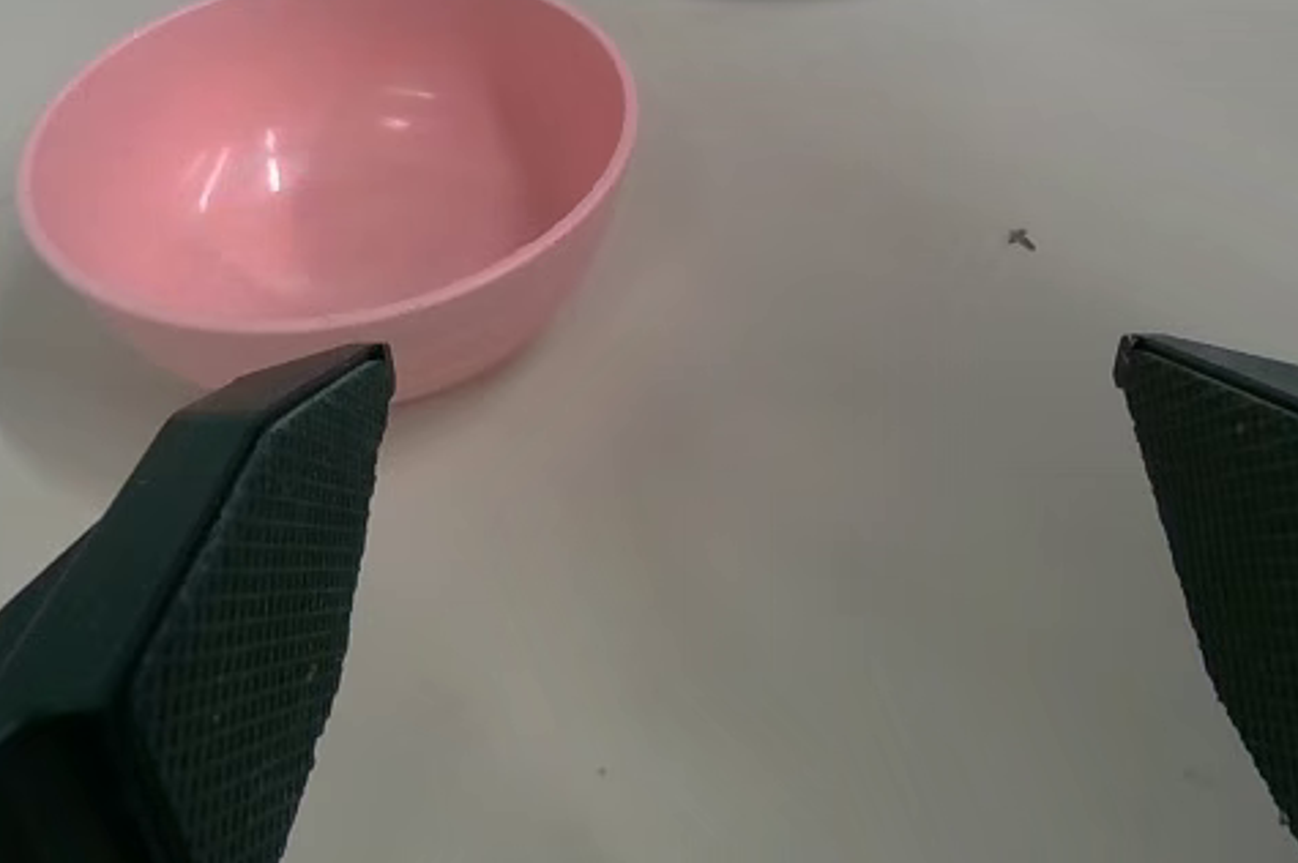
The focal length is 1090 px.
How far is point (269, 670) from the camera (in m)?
0.072
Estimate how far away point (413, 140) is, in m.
0.305
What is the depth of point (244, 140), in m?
0.293
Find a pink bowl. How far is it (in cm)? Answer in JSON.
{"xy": [315, 162], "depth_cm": 30.2}
